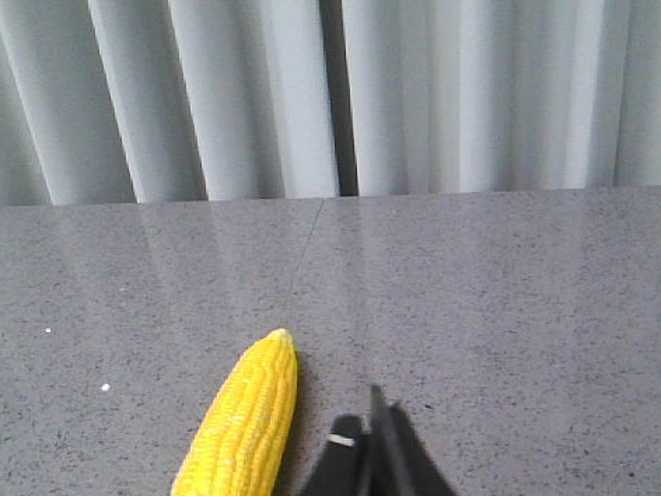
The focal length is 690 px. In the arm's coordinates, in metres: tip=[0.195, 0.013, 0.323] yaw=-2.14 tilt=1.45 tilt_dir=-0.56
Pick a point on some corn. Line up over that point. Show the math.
Corn: at (223, 482)
Spot straight below the gripper: below the picture
Error right in the picture ≈ -0.090 m
Error up in the picture ≈ 0.168 m
Picture right, in the arm's axes = (cos(yaw), sin(yaw)) = (cos(-2.14), sin(-2.14)) = (-0.539, -0.842)
Picture up, in the arm's axes = (-sin(yaw), cos(yaw)) = (0.842, -0.539)
Move = error right × picture right + error up × picture up = -0.090 × (-0.539, -0.842) + 0.168 × (0.842, -0.539) = (0.190, -0.015) m
Target = tip + move = (0.195, 0.013) + (0.190, -0.015) = (0.385, -0.002) m
Distance to move = √(0.190² + (-0.015)²) = 0.191 m
Already lined up (within 0.02 m)? 0.191 ≥ 0.02, so no
